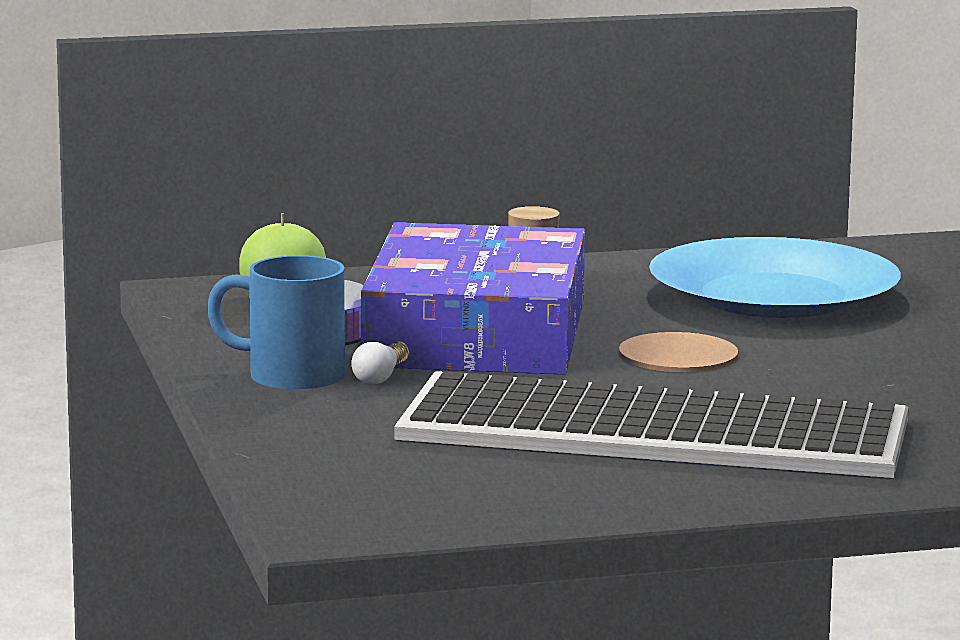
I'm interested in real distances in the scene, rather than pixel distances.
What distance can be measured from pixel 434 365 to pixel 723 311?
0.289 meters

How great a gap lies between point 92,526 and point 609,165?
61.6cm

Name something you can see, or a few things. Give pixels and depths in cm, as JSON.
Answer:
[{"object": "bulb", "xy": [378, 361], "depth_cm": 233.0}, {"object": "mug", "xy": [290, 320], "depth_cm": 231.9}]

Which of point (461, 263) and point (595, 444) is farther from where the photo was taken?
point (461, 263)

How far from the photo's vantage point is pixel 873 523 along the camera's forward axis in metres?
2.086

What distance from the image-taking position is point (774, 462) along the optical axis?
216.4cm

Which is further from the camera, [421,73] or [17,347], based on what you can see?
[17,347]

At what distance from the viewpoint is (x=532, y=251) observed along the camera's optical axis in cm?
248.2

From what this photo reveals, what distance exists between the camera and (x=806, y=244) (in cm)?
266.7

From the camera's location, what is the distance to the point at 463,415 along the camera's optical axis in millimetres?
2234

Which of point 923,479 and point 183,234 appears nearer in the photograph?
point 923,479

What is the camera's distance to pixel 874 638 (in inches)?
167.38

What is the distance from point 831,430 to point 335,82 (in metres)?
0.886

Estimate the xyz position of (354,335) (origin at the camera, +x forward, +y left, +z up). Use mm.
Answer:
(2441, 99, -12)

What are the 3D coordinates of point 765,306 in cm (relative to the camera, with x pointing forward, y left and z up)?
(249.0, -23.1, 1.1)

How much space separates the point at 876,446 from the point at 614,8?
14.667 ft

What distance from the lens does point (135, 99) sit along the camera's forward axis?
2891 millimetres

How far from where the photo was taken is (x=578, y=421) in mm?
2216
